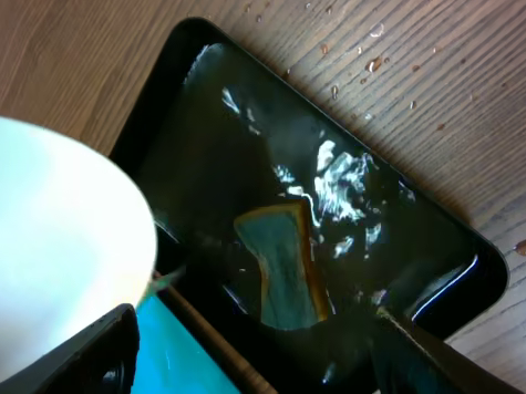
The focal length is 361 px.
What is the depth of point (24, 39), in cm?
36.8
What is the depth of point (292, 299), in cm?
29.6
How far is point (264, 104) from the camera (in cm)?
27.4
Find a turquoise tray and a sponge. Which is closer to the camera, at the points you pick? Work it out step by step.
Turquoise tray: pixel (179, 350), depth ≈ 36.0 cm
Sponge: pixel (283, 267), depth ≈ 29.3 cm
Compare the depths: 29.3 < 36.0
Answer: sponge
